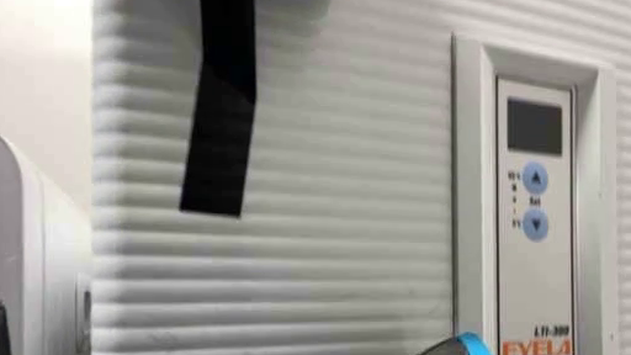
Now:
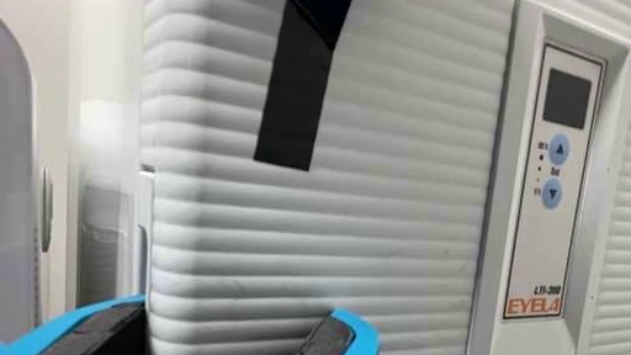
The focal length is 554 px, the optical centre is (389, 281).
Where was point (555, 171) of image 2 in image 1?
[534, 201]
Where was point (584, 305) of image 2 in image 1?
[603, 346]
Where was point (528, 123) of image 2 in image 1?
[489, 154]
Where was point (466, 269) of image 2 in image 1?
[439, 310]
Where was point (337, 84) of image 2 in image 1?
[262, 133]
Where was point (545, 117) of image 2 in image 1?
[511, 147]
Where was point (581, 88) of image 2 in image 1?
[549, 114]
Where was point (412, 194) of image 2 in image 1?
[361, 233]
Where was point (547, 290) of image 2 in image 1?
[552, 331]
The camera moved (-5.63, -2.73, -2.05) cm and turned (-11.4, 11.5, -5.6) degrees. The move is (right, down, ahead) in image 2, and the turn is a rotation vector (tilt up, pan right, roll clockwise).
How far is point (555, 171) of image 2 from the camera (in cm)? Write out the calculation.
Same point in image 1: (534, 201)
Lens distortion: small
With the camera's turn undone = (534, 201) rotated by (11.4, -11.5, 5.6) degrees = (436, 98)
Shift in x = 436 - 555 = -119 px
Pixels from centre = 436 - 389 = 47 px
Depth = (focal length · move right - pixels from centre · move ahead) / shift = (554 · (-5.63) - 47 · (-2.05)) / (-119) = (-3119.02 - (-96.35)) / (-119) = -3022.67 / (-119) = 25.4 cm
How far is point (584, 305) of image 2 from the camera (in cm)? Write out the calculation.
Same point in image 1: (603, 346)
Lens distortion: small
With the camera's turn undone = (603, 346) rotated by (11.4, -11.5, 5.6) degrees = (480, 249)
Shift in x = 480 - 584 = -104 px
Pixels from centre = 480 - 389 = 91 px
Depth = (focal length · move right - pixels from centre · move ahead) / shift = (554 · (-5.63) - 91 · (-2.05)) / (-104) = (-3119.02 - (-186.55)) / (-104) = -2932.47 / (-104) = 28.2 cm
